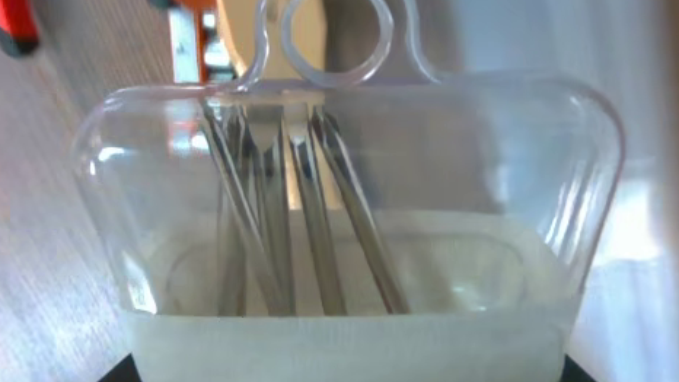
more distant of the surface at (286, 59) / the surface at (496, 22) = The surface at (496, 22).
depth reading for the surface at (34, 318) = 230 millimetres.
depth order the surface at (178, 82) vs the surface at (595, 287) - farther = The surface at (595, 287).
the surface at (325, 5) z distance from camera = 174 millimetres.
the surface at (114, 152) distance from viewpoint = 192 millimetres.
